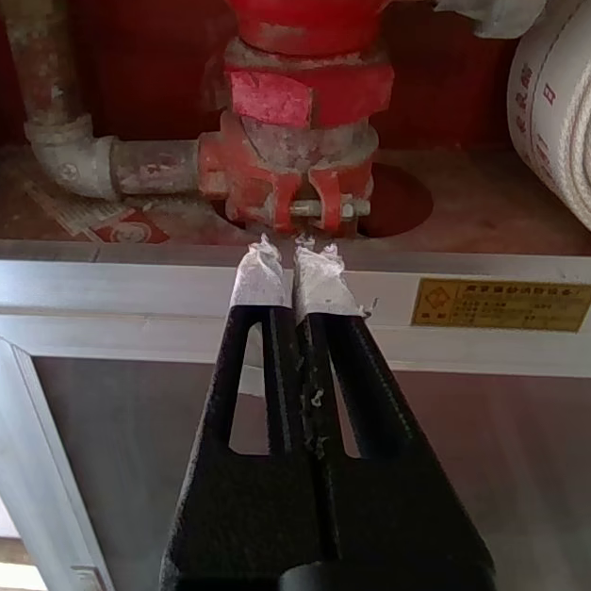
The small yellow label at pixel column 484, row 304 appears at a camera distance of 333 mm.
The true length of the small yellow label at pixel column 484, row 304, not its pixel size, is 93 mm.
